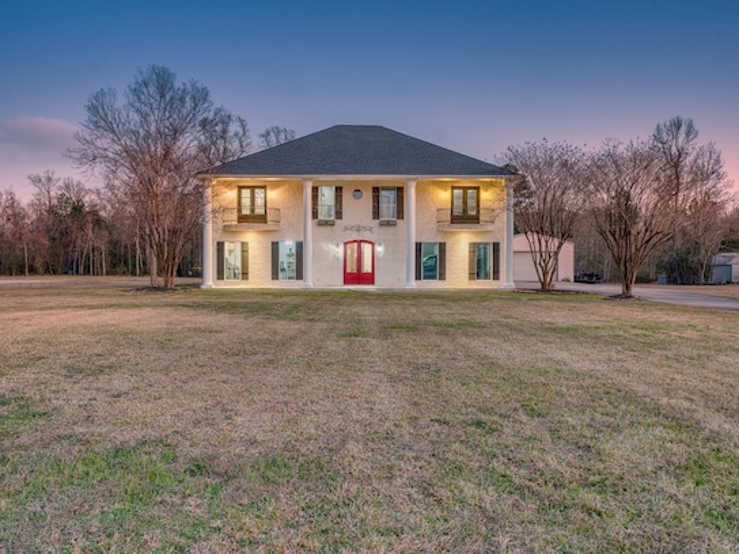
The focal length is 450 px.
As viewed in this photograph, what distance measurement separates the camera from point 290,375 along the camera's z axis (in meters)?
5.05

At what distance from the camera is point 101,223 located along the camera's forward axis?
4565cm

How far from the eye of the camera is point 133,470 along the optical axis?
2640 mm

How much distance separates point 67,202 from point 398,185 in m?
40.4

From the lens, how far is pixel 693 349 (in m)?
6.99

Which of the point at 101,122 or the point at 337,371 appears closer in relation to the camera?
the point at 337,371

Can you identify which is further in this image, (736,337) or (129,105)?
(129,105)

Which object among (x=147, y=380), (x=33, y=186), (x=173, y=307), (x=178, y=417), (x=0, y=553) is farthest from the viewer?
(x=33, y=186)

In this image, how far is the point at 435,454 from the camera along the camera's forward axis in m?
2.95

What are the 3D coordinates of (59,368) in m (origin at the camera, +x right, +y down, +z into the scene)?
(-3.69, 1.09, 5.24)

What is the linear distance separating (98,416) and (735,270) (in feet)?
152

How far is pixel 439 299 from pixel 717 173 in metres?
13.4

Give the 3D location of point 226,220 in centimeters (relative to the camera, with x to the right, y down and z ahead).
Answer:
(-735, -289, 2278)

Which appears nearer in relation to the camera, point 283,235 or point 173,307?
point 173,307

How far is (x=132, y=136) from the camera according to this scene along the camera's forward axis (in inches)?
794

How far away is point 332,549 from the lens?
1910 mm

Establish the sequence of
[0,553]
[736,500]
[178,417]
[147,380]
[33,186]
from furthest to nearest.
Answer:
[33,186] > [147,380] > [178,417] > [736,500] > [0,553]

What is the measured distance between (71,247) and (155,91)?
3235 centimetres

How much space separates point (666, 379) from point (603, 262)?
4707 centimetres

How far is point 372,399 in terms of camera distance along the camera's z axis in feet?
13.6

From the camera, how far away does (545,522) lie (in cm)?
215

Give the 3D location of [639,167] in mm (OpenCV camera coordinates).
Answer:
(10014, -4066, 16872)

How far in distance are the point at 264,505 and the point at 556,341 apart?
21.3ft
